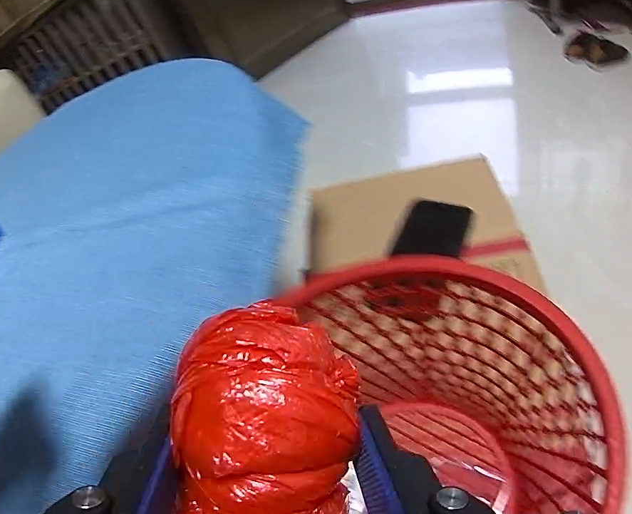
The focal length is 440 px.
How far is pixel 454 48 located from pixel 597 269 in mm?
1284

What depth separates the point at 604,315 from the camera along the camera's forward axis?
2.504 feet

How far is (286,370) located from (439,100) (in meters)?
1.55

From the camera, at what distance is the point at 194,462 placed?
85mm

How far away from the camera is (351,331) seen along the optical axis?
30.2 centimetres

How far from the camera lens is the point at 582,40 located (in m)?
1.41

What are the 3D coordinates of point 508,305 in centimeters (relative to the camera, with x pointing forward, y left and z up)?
(24.4, -11.6, -2.7)

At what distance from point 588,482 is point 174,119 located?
1.547 feet

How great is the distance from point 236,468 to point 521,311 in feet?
0.69

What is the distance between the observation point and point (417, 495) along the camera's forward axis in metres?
0.07

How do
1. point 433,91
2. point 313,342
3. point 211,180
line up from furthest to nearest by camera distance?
1. point 433,91
2. point 211,180
3. point 313,342

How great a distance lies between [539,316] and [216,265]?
0.19m

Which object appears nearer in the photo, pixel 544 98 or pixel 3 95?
pixel 3 95

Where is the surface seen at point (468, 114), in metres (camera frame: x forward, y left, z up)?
(1.358, -0.517, 0.480)

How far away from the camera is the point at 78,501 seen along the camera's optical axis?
5.9cm

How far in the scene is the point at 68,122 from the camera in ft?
2.08

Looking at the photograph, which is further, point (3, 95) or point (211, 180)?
point (3, 95)

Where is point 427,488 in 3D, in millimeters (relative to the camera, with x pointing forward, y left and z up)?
(77, -23, -45)

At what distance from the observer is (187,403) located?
0.10 m

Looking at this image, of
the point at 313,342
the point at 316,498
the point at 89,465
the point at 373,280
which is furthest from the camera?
the point at 373,280

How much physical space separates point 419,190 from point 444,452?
11.95 inches

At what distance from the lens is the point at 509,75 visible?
4.782 ft

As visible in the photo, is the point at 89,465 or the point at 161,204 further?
the point at 161,204
